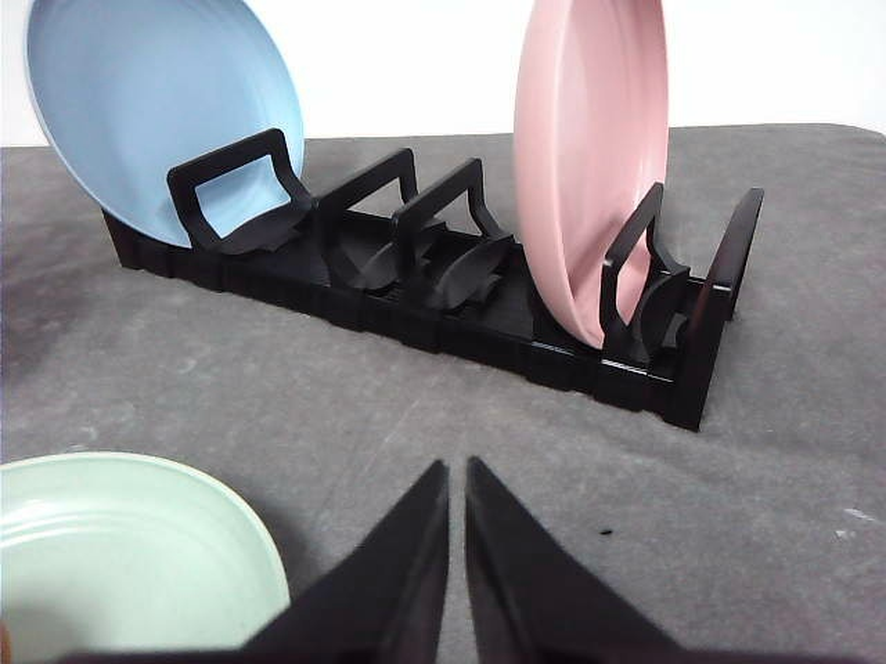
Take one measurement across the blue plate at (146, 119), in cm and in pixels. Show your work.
True size ≈ 18.9 cm
Edges: (39, 123), (302, 123)
Apparent size = 302 − 39 = 263 px
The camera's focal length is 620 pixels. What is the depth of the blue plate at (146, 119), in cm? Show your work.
Depth = focal length × true size / apparent size = 620 × 18.9 / 263 = 44.6 cm
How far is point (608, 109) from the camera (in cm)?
35.5
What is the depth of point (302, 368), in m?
0.35
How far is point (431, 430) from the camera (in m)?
0.30
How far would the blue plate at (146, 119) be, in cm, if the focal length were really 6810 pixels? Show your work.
Depth = focal length × true size / apparent size = 6810 × 18.9 / 263 = 489.4 cm
